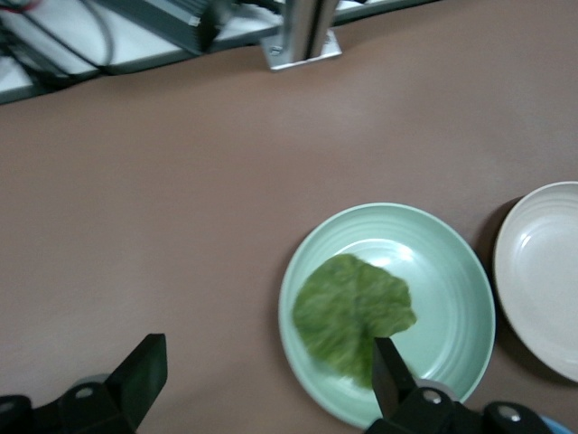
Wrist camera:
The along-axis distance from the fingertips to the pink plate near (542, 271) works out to 19.6 centimetres.
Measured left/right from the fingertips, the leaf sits 6.6 centimetres to the right.
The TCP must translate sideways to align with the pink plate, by 27.0 centimetres to the right.
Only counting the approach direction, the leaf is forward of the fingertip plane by 15.7 centimetres.
